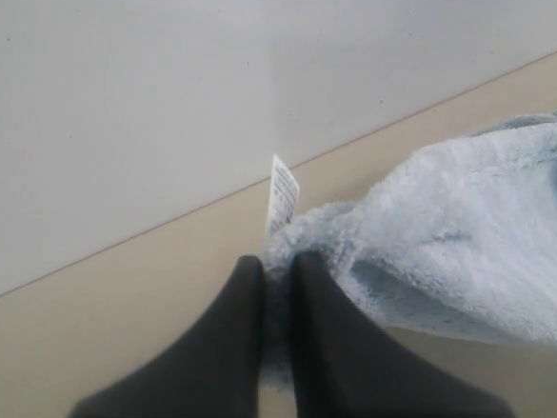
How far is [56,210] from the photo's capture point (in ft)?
1.541

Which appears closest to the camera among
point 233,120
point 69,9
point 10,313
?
point 69,9

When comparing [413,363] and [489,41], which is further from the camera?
[489,41]

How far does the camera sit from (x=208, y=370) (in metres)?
0.066

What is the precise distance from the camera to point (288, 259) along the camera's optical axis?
11.9cm

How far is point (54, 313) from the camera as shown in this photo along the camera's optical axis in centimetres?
56.7

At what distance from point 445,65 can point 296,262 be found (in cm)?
38.9

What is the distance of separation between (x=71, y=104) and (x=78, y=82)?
24 millimetres

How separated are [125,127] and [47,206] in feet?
0.443

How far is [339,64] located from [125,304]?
13.85 inches

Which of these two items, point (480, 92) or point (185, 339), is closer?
point (185, 339)

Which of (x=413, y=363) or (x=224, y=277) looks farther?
(x=224, y=277)

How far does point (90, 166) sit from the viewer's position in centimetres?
42.1

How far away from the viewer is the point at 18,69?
30.8 centimetres

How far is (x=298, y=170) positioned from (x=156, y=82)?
0.210 m

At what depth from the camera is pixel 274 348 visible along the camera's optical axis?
0.121 meters

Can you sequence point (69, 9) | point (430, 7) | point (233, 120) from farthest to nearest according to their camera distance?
1. point (233, 120)
2. point (430, 7)
3. point (69, 9)

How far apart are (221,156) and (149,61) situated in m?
0.148

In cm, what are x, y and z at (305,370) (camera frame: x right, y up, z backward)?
(0.5, -3.0, -9.0)

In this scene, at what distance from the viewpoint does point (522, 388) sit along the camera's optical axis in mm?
382

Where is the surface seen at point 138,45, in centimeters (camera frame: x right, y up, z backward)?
(-9.6, 11.2, -31.8)

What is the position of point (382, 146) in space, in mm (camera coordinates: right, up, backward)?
(110, 67, -496)

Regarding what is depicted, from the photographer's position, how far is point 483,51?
0.435 metres
